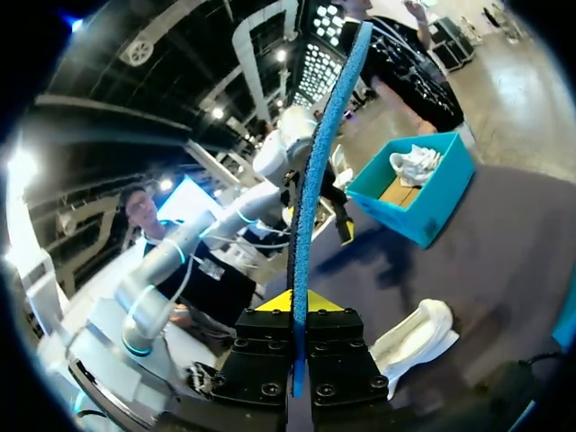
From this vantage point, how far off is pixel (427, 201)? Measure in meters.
0.363
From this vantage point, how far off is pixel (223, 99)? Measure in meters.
5.297
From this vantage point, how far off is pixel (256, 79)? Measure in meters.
5.504
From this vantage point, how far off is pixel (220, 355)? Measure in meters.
2.392
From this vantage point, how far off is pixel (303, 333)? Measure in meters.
0.081
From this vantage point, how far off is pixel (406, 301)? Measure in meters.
0.359
